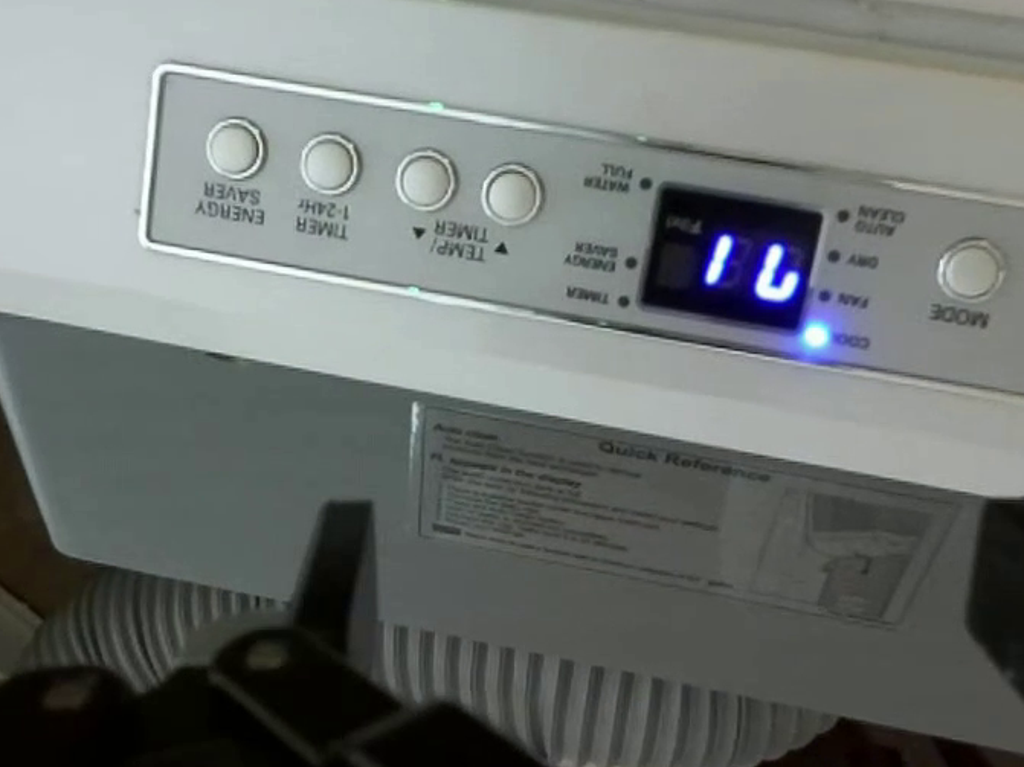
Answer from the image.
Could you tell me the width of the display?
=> Maybe 3.9 cm.
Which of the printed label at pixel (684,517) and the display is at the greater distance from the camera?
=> The printed label lies farther out.
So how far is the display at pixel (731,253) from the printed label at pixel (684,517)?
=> The distance is about 9.1 cm.
